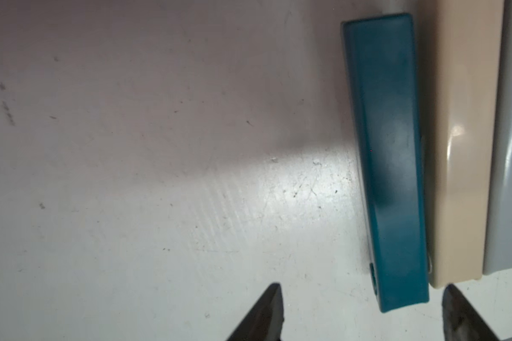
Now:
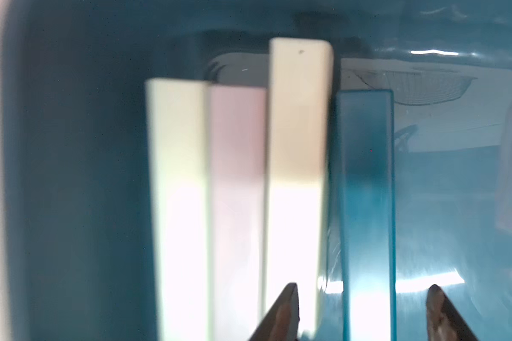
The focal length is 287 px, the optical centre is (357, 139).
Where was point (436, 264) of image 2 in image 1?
out of view
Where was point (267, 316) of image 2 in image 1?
on the gripper
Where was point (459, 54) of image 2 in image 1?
out of view
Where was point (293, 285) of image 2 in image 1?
on the gripper
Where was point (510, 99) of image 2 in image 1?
out of view
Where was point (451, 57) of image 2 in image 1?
out of view
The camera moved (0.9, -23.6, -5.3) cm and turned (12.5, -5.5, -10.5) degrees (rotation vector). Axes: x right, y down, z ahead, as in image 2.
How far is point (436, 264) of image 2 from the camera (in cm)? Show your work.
Same point in image 1: out of view, so can't triangulate
Depth ≈ 17.7 cm
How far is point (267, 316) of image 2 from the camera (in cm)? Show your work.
Same point in image 1: it moves with the camera, so can't triangulate
Depth ≈ 7.8 cm
